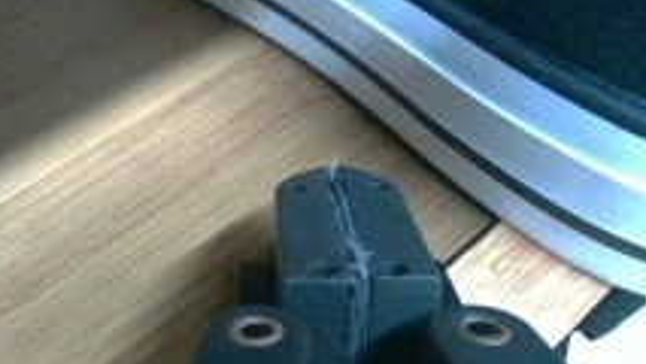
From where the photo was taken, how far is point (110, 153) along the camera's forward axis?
0.12 m

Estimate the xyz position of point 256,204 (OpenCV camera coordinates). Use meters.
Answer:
(-0.012, 0.004, 0.119)

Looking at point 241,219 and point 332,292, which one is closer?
point 332,292

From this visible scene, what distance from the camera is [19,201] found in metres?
0.12

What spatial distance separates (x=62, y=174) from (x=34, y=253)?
0.056ft

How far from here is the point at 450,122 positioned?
0.12 metres

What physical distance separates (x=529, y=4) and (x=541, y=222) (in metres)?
0.04

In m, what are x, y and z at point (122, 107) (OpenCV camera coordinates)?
(-0.040, -0.015, 0.130)

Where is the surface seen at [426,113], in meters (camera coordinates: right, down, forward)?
(0.018, -0.012, 0.121)

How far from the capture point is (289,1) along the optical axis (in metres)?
0.13

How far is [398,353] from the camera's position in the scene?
7.7 cm

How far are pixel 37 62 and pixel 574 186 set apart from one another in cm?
10.7

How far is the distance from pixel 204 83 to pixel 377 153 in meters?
0.04

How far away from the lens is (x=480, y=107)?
11.2 cm

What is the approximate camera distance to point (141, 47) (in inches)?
5.51

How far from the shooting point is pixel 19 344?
10.1cm

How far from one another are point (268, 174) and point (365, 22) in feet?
0.11

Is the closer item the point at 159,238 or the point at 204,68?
the point at 159,238

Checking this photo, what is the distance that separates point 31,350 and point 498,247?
0.259 ft

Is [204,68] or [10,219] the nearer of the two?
[10,219]

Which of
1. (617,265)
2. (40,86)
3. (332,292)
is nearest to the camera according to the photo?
(332,292)

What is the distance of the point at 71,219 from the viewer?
0.11 meters

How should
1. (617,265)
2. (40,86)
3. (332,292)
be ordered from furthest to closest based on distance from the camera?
(40,86), (617,265), (332,292)
